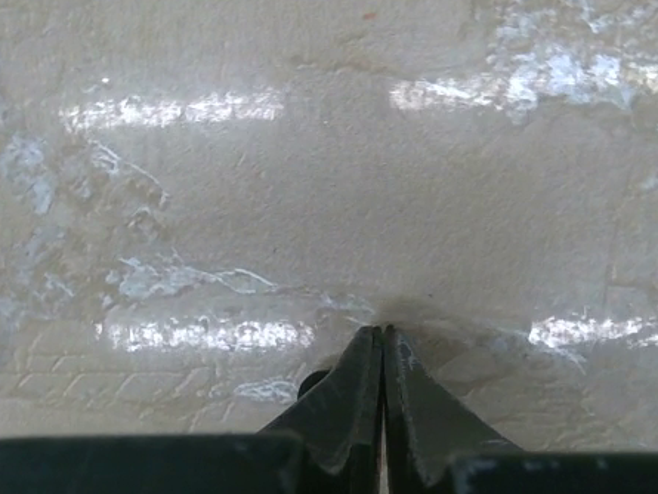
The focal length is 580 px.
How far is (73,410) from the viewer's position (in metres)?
0.176

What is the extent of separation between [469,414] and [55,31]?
144 millimetres

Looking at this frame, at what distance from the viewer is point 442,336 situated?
14.8cm

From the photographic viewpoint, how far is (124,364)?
17.0 cm

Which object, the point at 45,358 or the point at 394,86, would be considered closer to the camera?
the point at 394,86

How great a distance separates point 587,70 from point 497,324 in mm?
65

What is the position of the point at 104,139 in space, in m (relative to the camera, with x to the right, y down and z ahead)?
(-0.059, -0.028, 0.162)

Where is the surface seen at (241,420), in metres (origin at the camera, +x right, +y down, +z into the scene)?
(-0.024, 0.049, 0.164)

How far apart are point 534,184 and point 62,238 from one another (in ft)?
0.419

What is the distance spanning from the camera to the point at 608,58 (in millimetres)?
130

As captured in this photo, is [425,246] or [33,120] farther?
[33,120]

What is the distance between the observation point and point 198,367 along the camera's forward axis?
165 mm

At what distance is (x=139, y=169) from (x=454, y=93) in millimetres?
85

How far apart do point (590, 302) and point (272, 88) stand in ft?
0.314

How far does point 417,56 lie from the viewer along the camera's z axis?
0.140 m

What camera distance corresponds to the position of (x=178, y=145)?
0.157 meters

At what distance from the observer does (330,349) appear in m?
0.155

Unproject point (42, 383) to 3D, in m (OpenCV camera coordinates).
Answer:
(-0.084, 0.040, 0.177)

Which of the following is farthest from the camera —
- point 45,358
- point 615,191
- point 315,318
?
point 45,358

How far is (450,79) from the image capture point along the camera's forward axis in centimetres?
13.9

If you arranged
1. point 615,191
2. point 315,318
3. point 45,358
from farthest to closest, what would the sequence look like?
point 45,358 > point 315,318 > point 615,191

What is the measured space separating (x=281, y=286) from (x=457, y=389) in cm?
5.4

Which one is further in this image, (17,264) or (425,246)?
(17,264)
